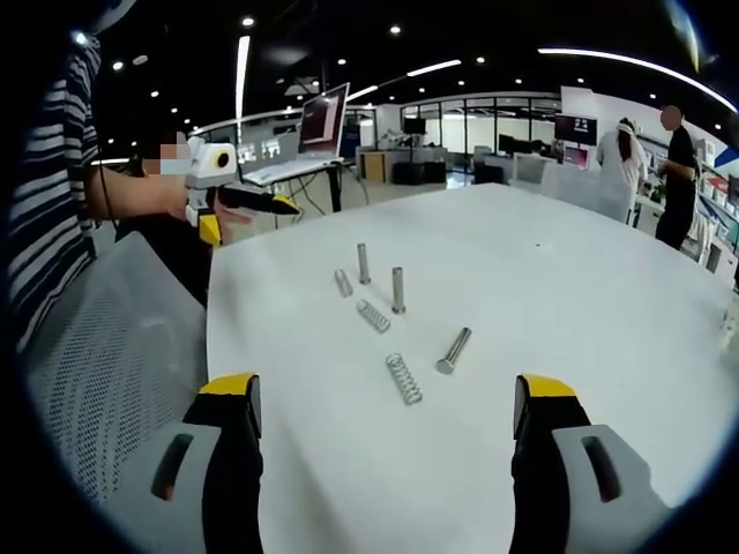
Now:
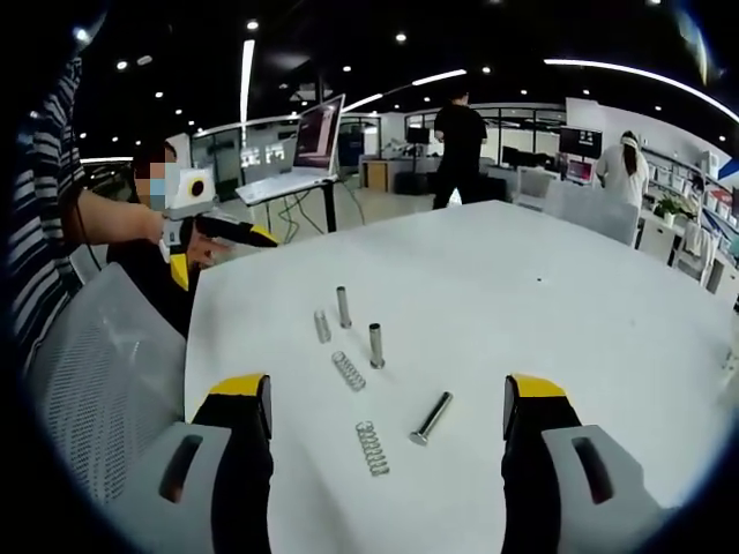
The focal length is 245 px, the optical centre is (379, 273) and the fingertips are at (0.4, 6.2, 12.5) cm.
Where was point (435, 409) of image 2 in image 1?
[457, 341]
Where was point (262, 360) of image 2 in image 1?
[286, 319]
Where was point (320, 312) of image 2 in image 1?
[340, 272]
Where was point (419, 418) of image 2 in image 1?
[444, 349]
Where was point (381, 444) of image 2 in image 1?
[412, 374]
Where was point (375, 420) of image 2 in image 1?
[403, 353]
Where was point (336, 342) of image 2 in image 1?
[358, 294]
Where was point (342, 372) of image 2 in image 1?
[366, 318]
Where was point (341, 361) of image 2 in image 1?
[365, 309]
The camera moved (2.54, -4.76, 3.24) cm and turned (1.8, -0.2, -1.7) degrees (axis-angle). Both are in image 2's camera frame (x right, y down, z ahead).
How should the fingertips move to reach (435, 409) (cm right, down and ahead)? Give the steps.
Match in image 1: (457, 341)
Lens distortion: too large to triangulate
Depth by eye: about 20.2 cm
Right of the camera: about 5.3 cm
Down from the camera: about 12.8 cm
Offset = (right, down, depth) - fingertips = (5.3, 12.8, 20.2) - (0.4, 6.2, 12.5) = (4.9, 6.6, 7.7) cm
Between the fingers? no
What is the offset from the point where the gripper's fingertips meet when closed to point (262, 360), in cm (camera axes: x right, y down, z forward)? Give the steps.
Match in image 1: (286, 319)
Lens distortion: too large to triangulate
Depth by eye: about 26.8 cm
Right of the camera: about -14.6 cm
Down from the camera: about 10.9 cm
Offset = (right, down, depth) - fingertips = (-14.6, 10.9, 26.8) - (0.4, 6.2, 12.5) = (-15.0, 4.7, 14.3) cm
Between the fingers? no
